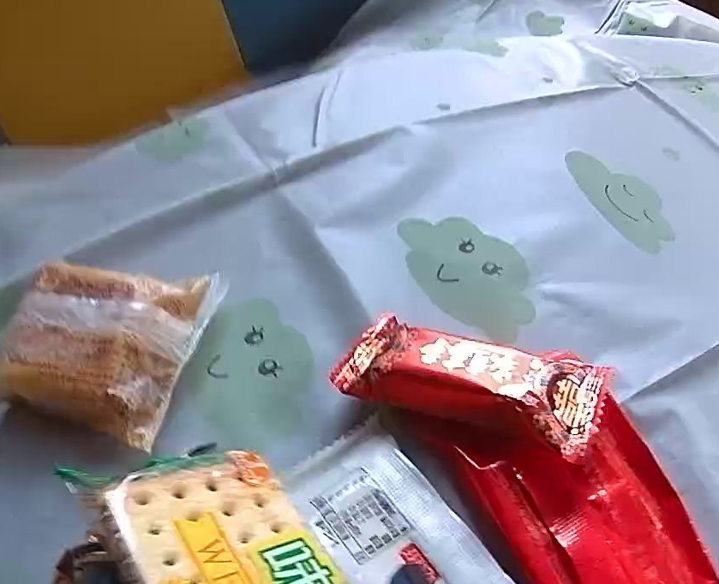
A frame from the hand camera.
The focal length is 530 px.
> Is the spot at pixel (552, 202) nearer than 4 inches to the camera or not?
no
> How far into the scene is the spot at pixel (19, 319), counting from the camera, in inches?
approximately 6.7 inches
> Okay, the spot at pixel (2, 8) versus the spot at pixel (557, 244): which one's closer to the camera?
the spot at pixel (557, 244)
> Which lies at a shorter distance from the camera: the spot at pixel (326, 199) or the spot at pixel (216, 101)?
the spot at pixel (326, 199)
